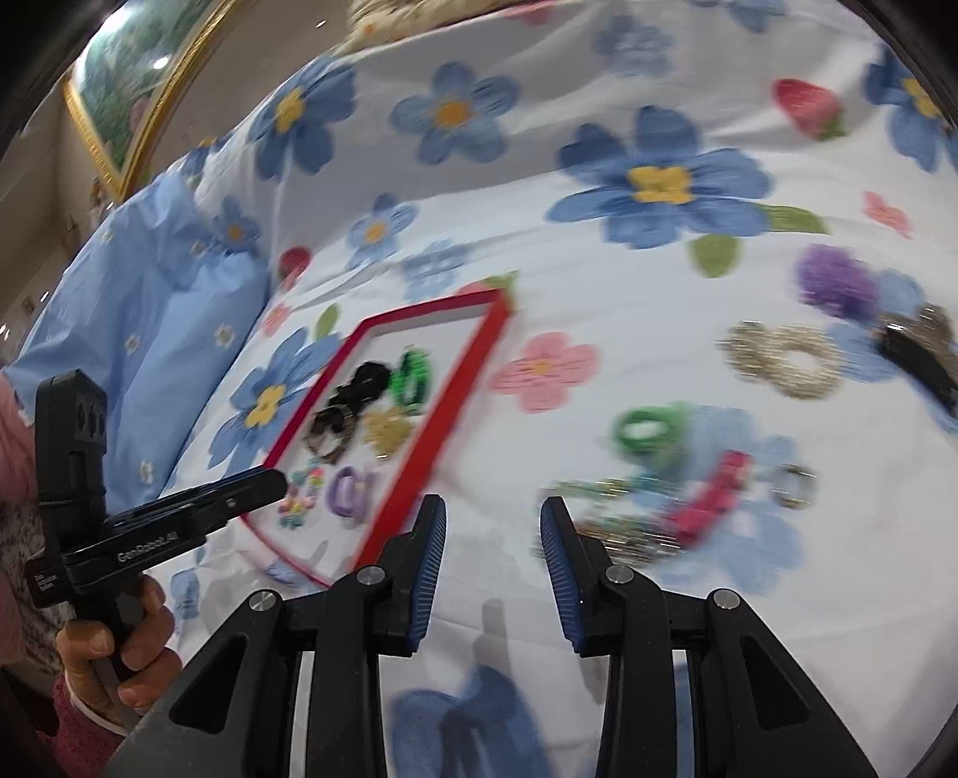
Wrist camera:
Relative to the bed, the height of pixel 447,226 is 3.1cm.
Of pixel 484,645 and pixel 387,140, pixel 387,140 is higher.
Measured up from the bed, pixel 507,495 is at 0.0cm.
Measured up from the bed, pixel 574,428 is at 0.0cm.
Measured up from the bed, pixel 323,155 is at 22.3cm.
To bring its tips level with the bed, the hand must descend 8.0cm.
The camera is 19.3cm above the bed.
